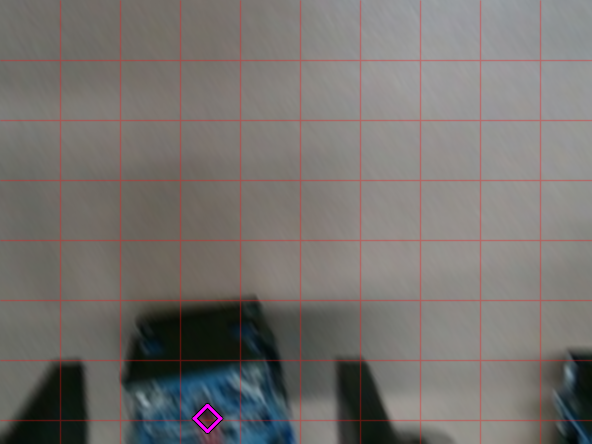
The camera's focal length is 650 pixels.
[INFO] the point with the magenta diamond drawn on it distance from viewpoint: 14.1 cm
